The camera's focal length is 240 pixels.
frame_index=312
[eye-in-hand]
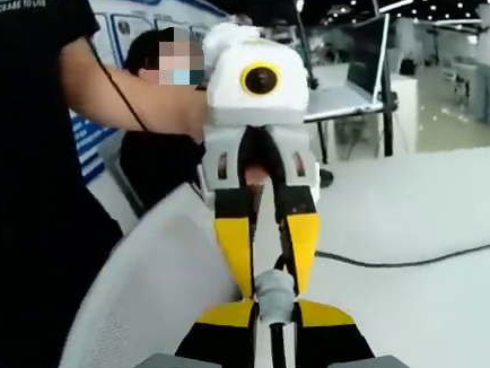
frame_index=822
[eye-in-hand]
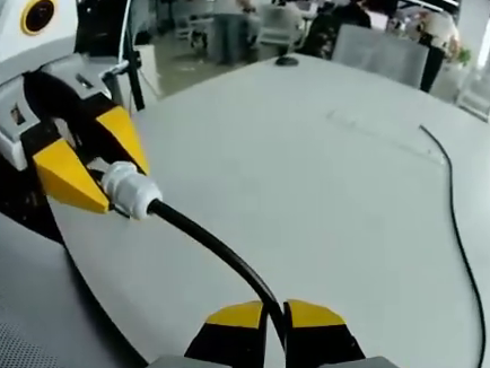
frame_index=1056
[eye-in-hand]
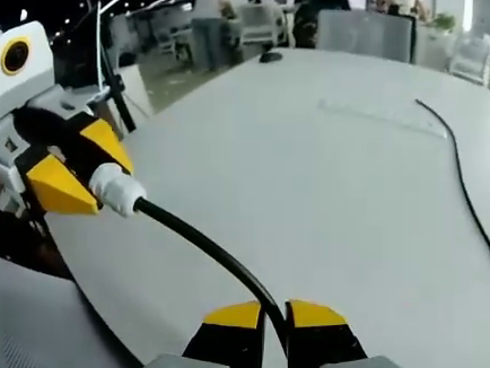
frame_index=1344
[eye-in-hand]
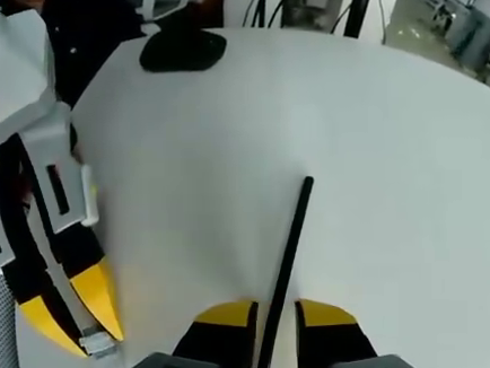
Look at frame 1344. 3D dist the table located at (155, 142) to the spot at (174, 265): 98 millimeters
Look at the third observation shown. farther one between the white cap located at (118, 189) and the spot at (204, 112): The spot at (204, 112)
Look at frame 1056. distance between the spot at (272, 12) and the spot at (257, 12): 182 millimeters
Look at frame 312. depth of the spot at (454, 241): 284 millimeters
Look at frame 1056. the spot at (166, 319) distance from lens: 233 millimeters
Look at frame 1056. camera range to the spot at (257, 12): 2303 millimeters
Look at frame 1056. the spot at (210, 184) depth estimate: 387 millimeters
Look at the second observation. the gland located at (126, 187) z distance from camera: 103 millimeters
